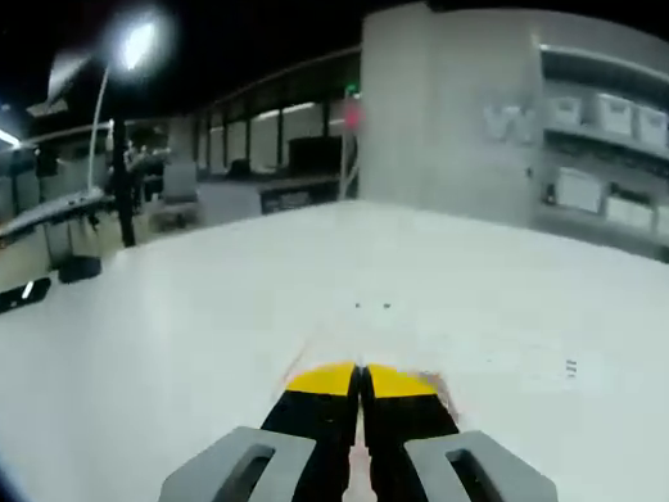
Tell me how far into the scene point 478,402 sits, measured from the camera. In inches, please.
6.0
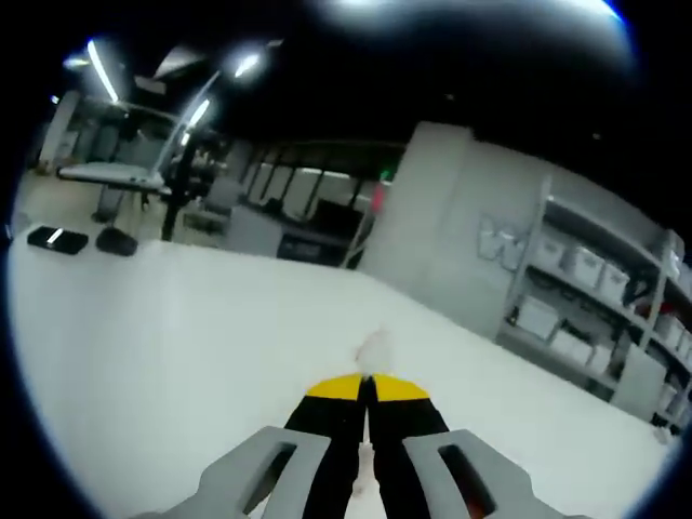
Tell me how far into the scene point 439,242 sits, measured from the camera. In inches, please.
94.7
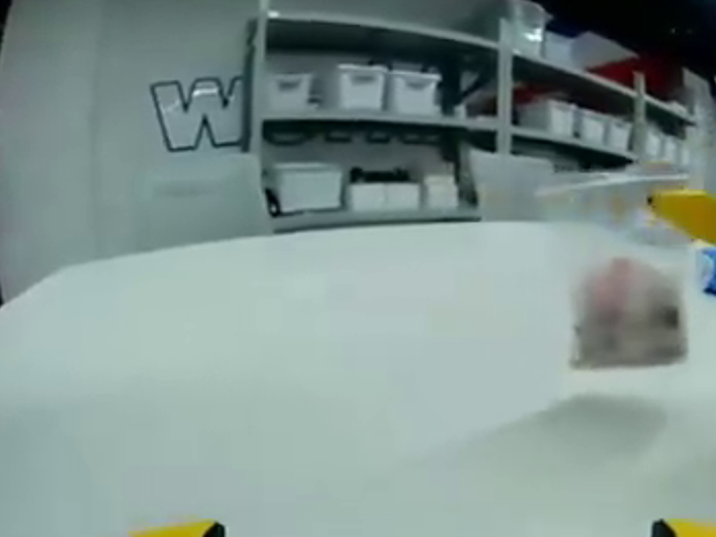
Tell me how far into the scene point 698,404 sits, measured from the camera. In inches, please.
8.4
